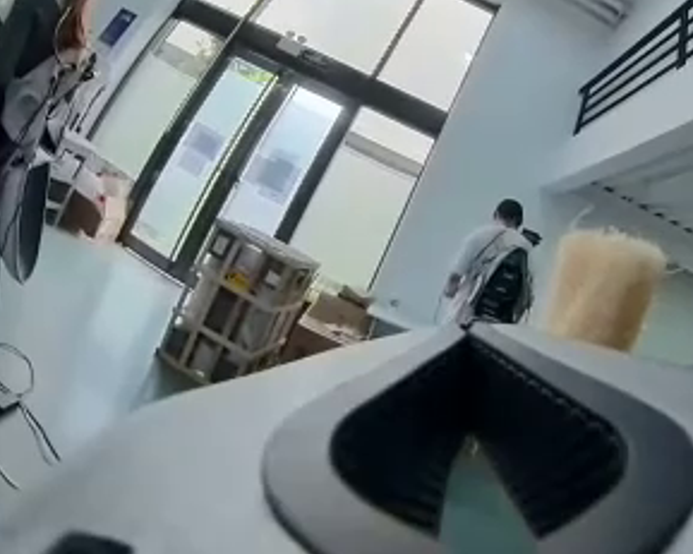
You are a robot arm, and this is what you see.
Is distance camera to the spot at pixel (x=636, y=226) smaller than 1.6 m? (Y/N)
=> N.
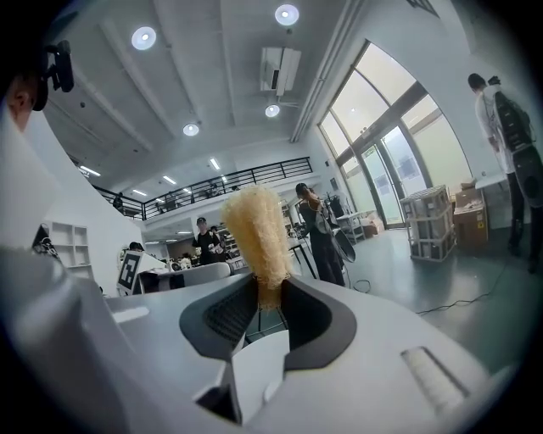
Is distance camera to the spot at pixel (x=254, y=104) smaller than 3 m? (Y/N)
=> N.
